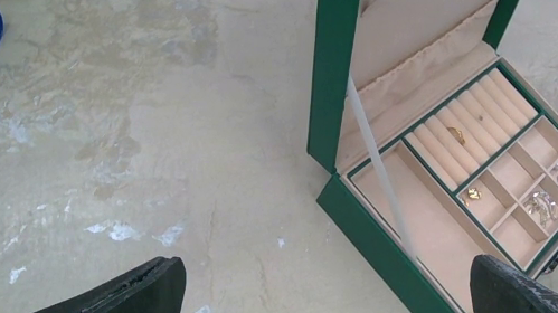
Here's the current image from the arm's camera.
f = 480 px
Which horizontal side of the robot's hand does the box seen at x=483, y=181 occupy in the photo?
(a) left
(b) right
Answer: b
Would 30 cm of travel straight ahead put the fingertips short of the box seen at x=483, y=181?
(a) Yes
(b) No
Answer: b
